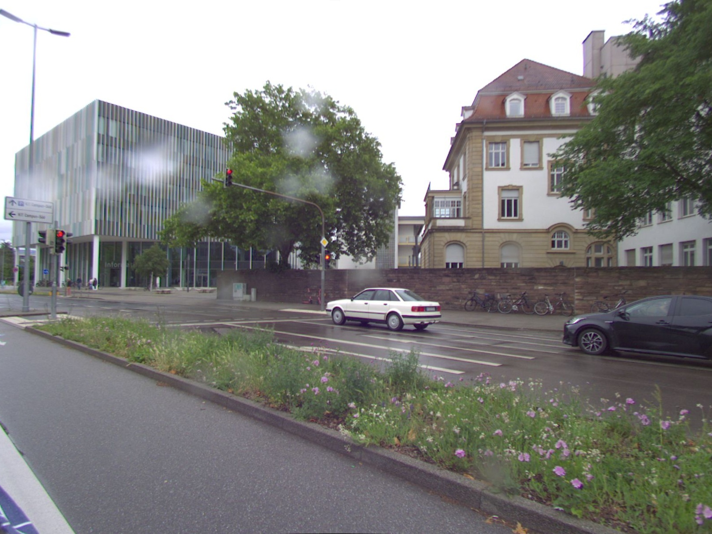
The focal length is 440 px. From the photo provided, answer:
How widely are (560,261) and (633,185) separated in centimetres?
2241

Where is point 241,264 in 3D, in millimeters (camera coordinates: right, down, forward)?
(-19464, -493, 74682)

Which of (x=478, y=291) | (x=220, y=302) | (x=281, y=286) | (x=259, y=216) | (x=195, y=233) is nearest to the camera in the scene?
(x=478, y=291)

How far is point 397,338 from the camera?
46.9 feet

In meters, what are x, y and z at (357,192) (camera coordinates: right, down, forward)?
(0.10, -4.87, 29.92)

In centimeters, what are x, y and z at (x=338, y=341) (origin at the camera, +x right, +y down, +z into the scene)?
(-64, 264, 1610)

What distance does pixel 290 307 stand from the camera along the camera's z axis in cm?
2944

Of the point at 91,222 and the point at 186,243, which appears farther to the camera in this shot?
the point at 91,222

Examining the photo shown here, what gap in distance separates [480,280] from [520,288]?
2008 mm

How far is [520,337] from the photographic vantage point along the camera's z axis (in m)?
15.0

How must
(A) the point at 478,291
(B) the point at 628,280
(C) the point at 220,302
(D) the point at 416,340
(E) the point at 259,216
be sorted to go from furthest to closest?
(C) the point at 220,302
(E) the point at 259,216
(A) the point at 478,291
(B) the point at 628,280
(D) the point at 416,340

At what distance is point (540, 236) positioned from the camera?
38.2 metres

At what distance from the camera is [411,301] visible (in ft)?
47.5

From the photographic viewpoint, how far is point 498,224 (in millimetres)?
38722

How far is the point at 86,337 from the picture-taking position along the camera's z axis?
31.2 feet

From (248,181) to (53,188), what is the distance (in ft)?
227

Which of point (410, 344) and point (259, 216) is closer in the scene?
point (410, 344)

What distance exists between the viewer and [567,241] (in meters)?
38.2

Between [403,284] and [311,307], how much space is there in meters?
6.68

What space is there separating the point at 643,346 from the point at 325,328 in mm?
9477

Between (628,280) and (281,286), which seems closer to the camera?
(628,280)

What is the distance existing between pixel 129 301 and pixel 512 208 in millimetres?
37179

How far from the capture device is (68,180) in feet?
235
